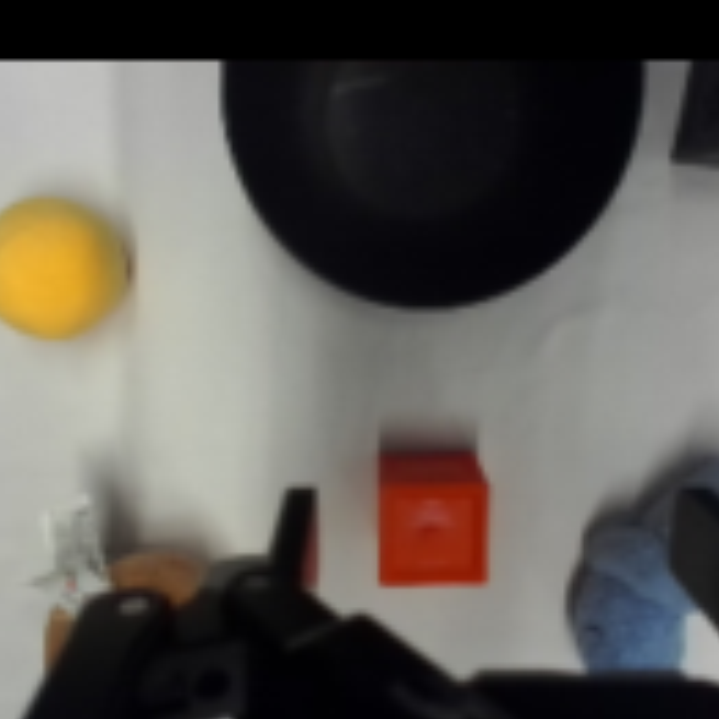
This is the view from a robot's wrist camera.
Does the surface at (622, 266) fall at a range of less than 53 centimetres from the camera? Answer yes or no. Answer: Yes
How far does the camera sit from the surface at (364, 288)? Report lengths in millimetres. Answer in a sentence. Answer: The surface at (364, 288) has a depth from the camera of 308 millimetres.
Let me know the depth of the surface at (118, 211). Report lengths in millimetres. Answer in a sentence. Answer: The distance between the lens and the surface at (118, 211) is 366 millimetres.
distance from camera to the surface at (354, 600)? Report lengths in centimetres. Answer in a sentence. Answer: From the viewpoint of this photo, the surface at (354, 600) is 40.1 centimetres away.
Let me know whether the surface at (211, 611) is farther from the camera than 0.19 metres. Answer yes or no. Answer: No
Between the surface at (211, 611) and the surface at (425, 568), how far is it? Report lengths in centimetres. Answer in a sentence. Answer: In the real scene, the surface at (425, 568) and the surface at (211, 611) are separated by 25.6 centimetres, point to point.
